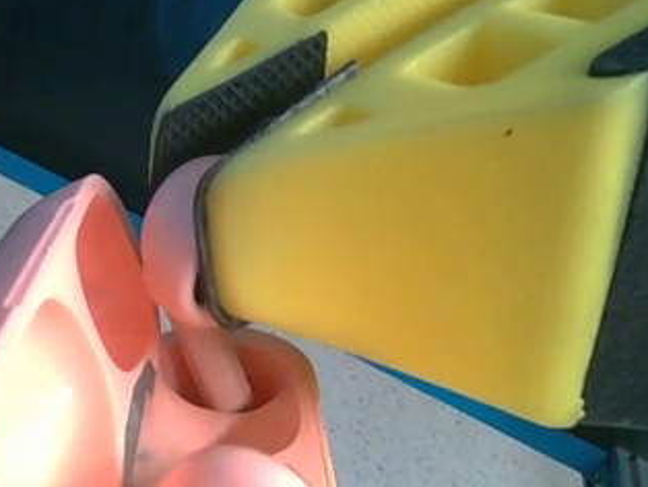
Weighing point (159, 67) against point (306, 126) for camera distance, the nearer is point (306, 126).
Measured from the camera, the farther of point (285, 108) and point (413, 164) is point (285, 108).
Looking through the camera, point (473, 302) is about 7.6 centimetres away.
The estimated depth of point (318, 34) from the camera is 9.2 centimetres.
Point (219, 217) has a depth from the camera of 7.8 centimetres.
Point (159, 67) lies at a distance from point (413, 164) of about 69.9 centimetres.
